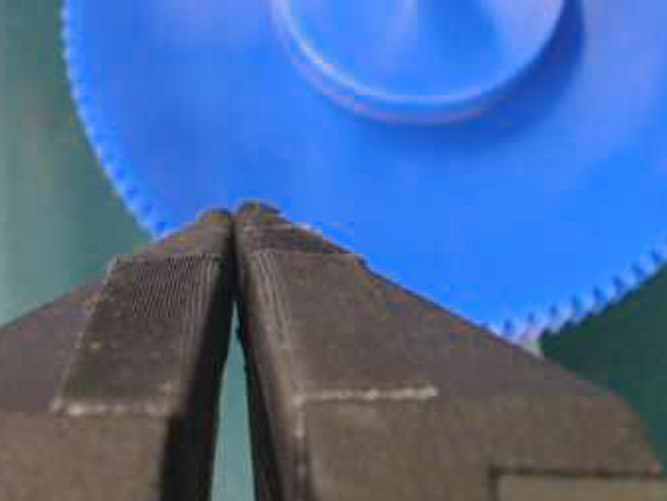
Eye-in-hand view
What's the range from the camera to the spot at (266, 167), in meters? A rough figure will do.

0.26 meters

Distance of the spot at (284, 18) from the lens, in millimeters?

261 millimeters

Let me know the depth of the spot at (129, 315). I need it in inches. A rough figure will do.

4 inches

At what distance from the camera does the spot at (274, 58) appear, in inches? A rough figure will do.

11 inches

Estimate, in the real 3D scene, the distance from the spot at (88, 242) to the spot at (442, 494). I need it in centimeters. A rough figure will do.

24 centimeters

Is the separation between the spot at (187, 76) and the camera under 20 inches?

yes

